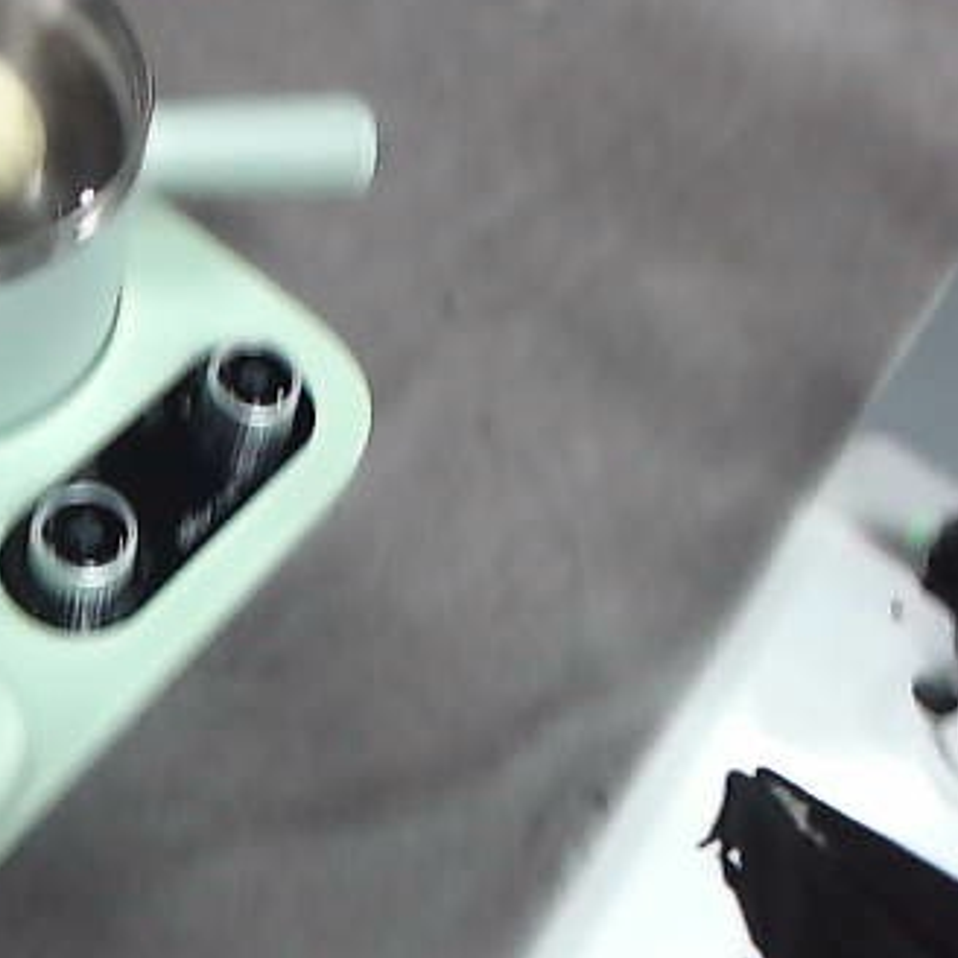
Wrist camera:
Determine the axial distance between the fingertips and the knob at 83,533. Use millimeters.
The fingertips would draw level with the knob at 83,533 after a forward move of 271 mm.
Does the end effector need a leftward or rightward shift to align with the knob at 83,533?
To bring the tool in line with the knob at 83,533, nudge it left.
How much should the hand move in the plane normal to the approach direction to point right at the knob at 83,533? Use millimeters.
To line the gripper up with the knob at 83,533 in its own frame, it should move 68 mm left and 81 mm down.
